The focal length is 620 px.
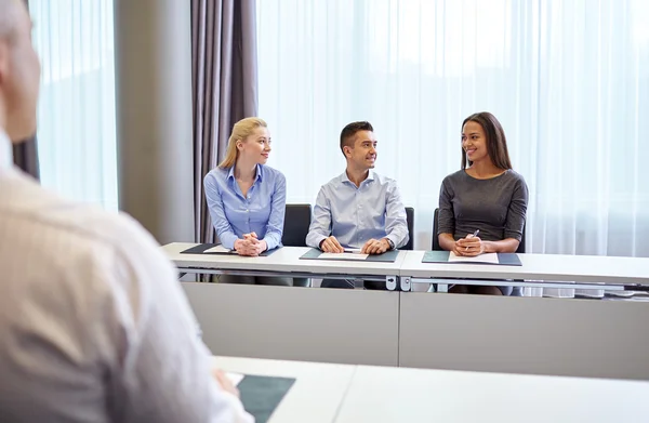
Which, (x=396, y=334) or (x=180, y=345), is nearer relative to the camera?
(x=180, y=345)

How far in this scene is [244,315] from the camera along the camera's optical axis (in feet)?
8.69

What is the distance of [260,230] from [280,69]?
5.03ft

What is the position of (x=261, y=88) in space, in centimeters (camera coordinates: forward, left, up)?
(441, 45, 88)

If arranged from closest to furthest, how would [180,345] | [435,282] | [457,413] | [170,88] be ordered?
[180,345], [457,413], [435,282], [170,88]

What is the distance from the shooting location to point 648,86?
12.8 ft

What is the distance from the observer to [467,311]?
95.7 inches

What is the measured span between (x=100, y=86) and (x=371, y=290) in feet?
10.1

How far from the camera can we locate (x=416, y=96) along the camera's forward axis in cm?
416

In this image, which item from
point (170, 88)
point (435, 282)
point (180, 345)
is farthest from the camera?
point (170, 88)

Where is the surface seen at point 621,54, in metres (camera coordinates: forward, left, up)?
(3.92, -1.88, 0.99)

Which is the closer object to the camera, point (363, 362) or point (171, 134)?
point (363, 362)

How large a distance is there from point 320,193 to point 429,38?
1.48 m

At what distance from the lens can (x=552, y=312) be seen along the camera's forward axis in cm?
238

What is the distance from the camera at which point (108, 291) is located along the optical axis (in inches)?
18.1

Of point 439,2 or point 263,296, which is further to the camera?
point 439,2

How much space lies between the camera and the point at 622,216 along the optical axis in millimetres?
3998

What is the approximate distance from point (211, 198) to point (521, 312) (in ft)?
5.46

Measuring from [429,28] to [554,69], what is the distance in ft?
2.78

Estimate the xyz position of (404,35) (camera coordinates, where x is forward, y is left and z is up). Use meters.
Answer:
(4.14, -0.53, 1.18)

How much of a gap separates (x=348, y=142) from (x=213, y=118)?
4.26 feet

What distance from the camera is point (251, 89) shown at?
430 cm

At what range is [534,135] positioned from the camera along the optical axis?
4.02 metres
